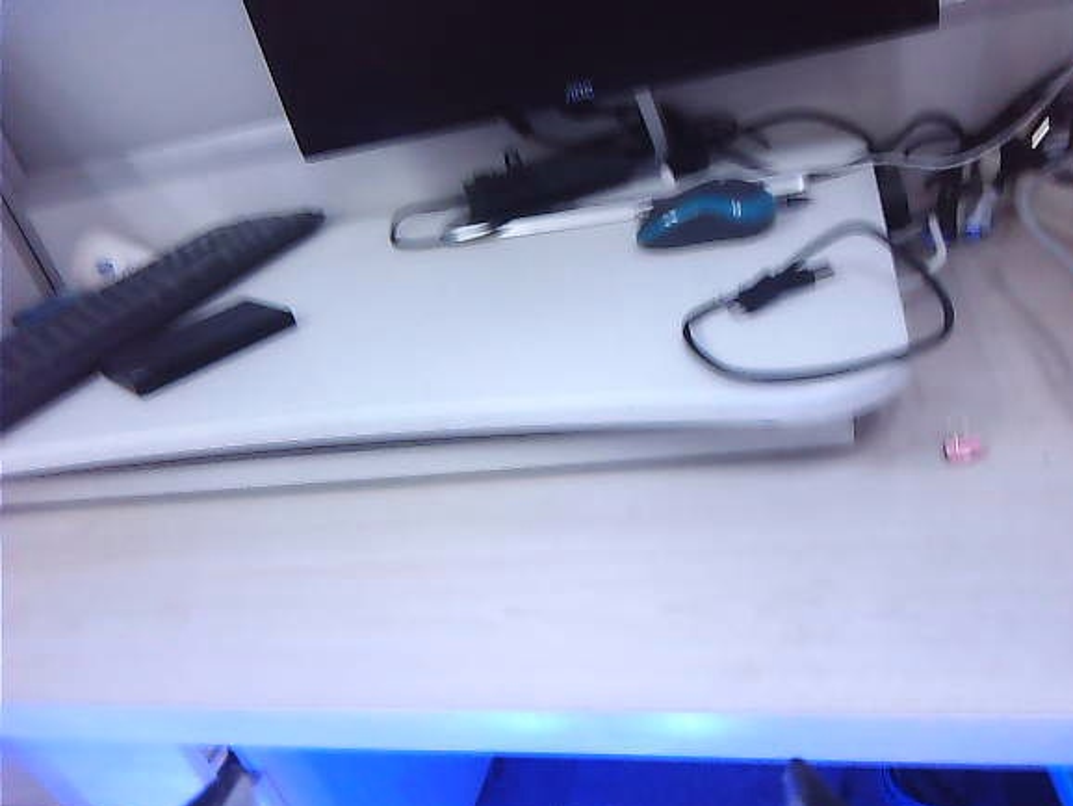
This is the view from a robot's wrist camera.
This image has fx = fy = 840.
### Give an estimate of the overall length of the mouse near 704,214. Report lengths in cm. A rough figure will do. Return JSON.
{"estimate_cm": 9}

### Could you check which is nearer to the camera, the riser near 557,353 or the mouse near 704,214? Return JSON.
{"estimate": "riser"}

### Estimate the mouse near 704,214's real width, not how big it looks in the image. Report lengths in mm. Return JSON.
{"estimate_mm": 39}

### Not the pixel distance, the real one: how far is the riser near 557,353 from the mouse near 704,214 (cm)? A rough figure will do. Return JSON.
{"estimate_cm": 16}

